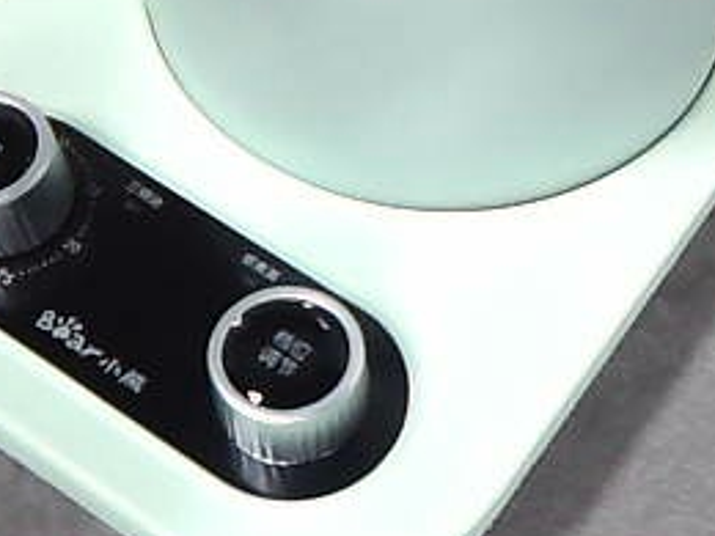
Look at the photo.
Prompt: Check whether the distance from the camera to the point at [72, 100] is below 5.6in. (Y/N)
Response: N

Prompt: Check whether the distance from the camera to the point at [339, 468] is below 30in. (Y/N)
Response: Y

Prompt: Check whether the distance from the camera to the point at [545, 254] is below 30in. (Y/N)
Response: Y

